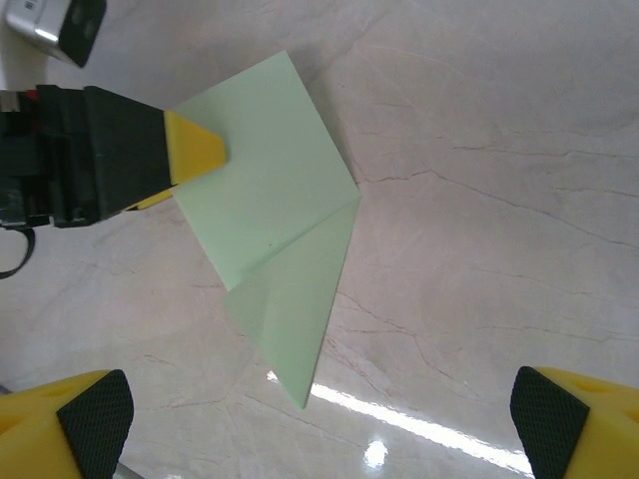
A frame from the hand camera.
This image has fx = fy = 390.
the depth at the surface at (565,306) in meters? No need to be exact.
About 0.17 meters
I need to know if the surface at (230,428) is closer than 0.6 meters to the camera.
Yes
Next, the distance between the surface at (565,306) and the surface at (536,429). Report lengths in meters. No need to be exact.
About 0.11 meters
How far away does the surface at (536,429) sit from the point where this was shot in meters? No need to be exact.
About 0.08 meters
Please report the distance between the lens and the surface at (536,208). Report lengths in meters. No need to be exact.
About 0.18 meters
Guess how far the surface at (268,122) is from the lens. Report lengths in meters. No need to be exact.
About 0.22 meters
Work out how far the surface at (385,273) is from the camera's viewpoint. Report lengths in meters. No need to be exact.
About 0.21 meters
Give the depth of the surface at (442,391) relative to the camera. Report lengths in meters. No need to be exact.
About 0.20 meters
